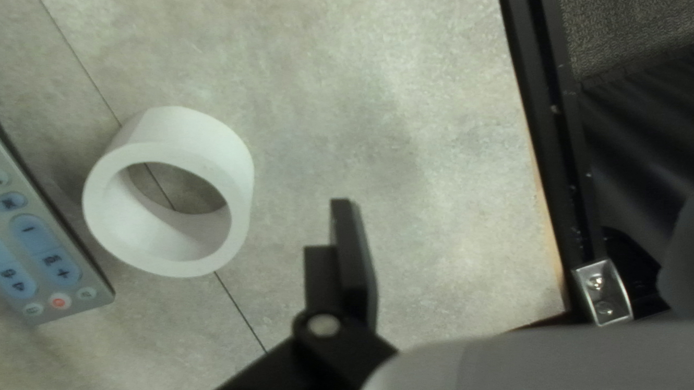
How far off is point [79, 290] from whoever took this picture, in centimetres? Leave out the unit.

25.8

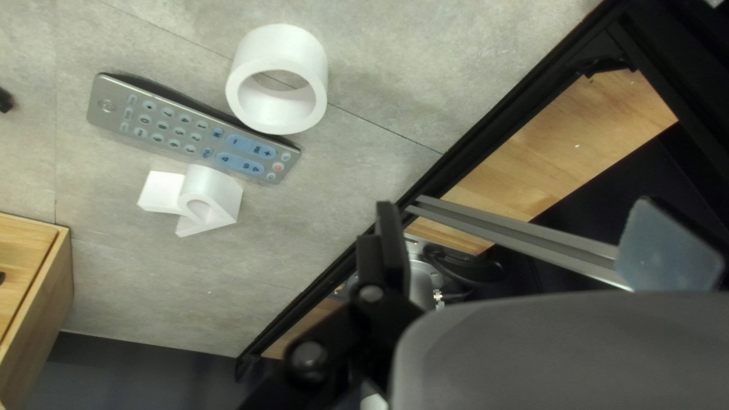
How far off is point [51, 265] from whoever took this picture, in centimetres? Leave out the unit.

41.6

